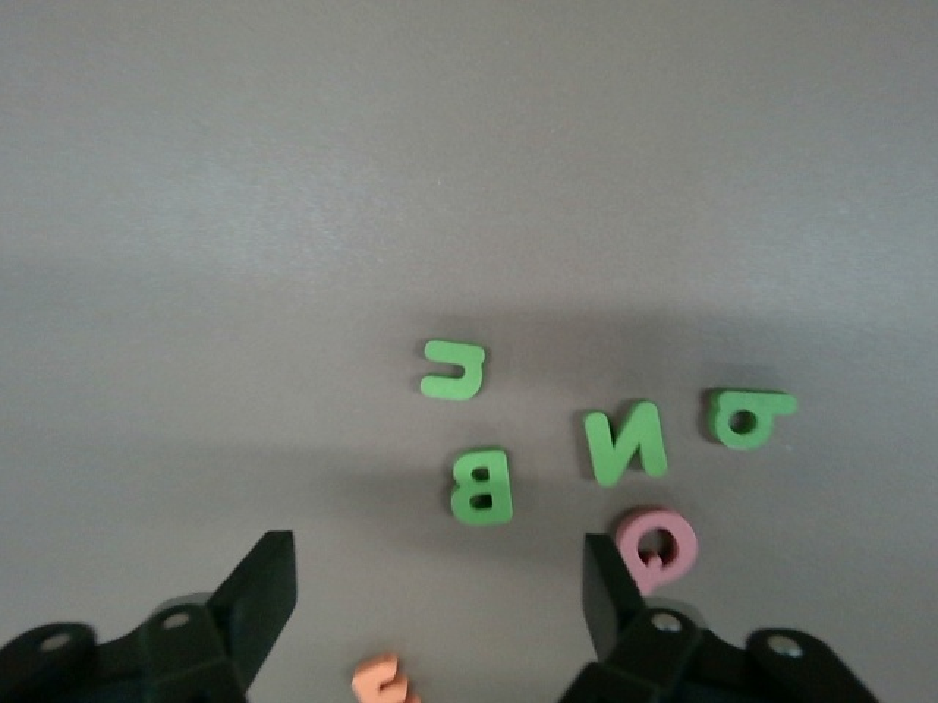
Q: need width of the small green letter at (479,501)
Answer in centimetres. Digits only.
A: 2.3
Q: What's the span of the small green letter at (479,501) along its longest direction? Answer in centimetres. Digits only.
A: 3.2
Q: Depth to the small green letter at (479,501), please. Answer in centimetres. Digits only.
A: 24.2
